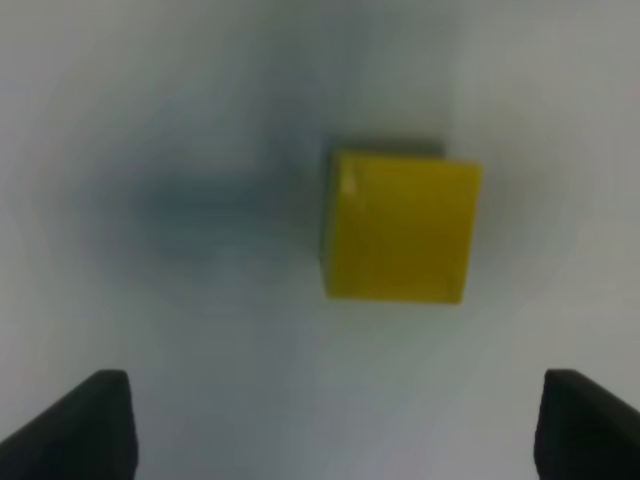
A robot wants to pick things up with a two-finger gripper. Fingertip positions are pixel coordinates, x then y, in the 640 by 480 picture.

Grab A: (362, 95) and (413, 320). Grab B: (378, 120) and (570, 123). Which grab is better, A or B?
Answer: A

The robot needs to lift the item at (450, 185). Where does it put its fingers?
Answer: [[293, 207], [479, 221]]

